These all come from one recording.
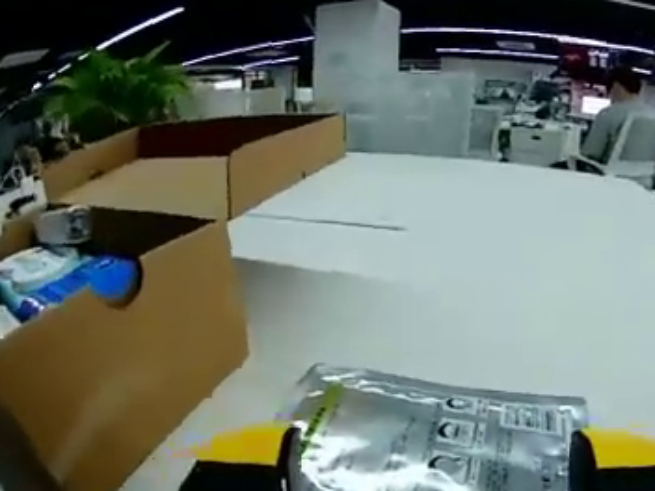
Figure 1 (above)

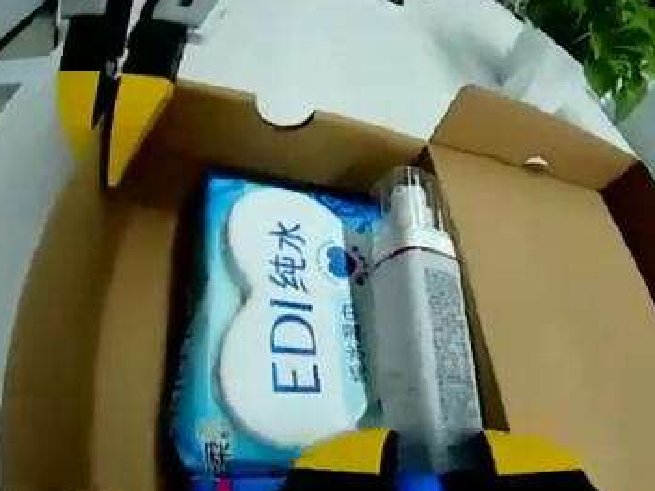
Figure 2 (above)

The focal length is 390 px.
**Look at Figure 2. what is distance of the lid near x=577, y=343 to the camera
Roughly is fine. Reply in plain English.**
141 millimeters.

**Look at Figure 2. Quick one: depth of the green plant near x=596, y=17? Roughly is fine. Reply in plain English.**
The green plant near x=596, y=17 sits about 406 millimeters away.

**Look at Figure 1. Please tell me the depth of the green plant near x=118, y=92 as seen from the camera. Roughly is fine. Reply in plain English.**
The green plant near x=118, y=92 sits about 727 millimeters away.

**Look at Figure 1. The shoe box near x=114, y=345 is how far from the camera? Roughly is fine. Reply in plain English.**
Roughly 152 millimeters.

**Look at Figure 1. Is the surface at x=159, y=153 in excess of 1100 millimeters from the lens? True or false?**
false

